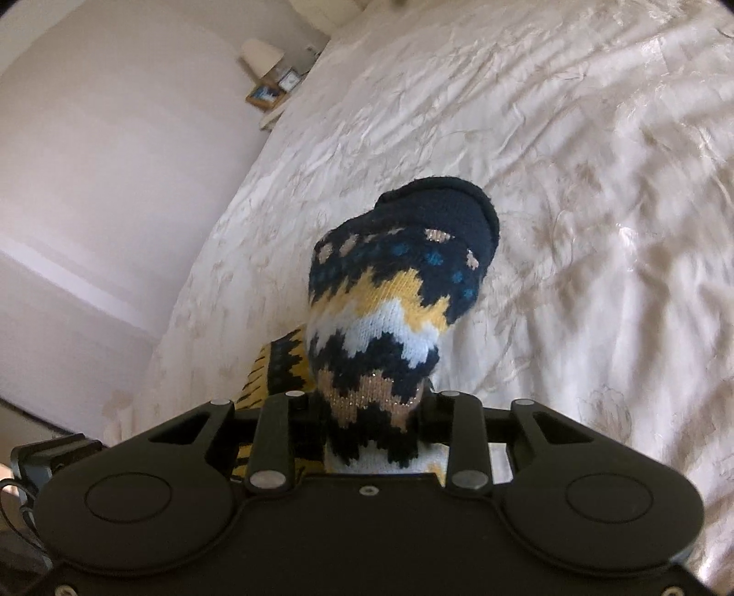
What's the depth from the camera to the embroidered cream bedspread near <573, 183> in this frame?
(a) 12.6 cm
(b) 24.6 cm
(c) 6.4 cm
b
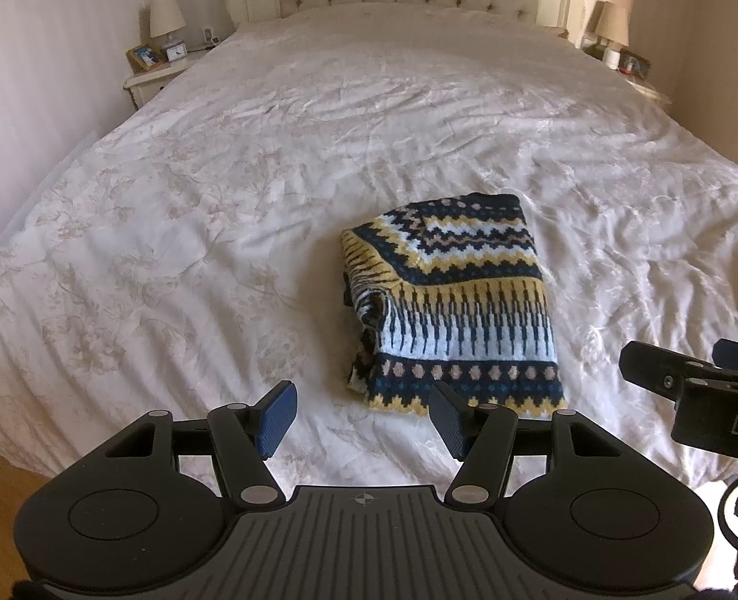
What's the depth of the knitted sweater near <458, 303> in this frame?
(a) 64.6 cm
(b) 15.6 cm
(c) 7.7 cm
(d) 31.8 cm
d
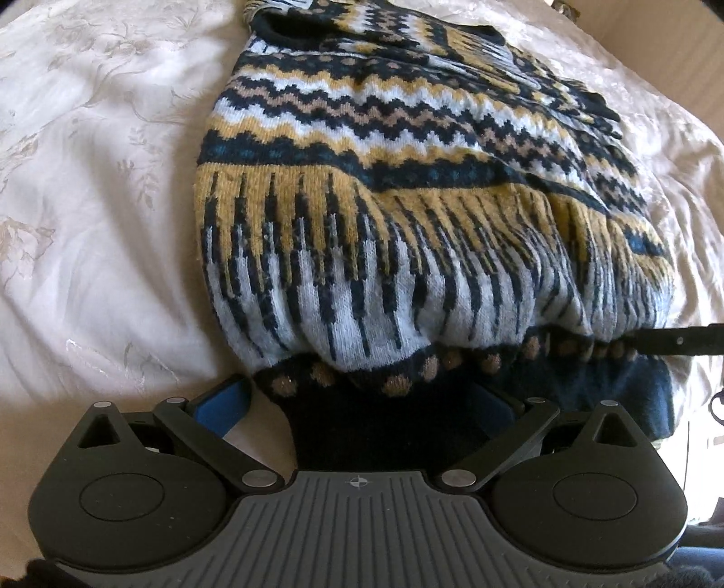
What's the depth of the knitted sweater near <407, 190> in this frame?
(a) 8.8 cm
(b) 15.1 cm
b
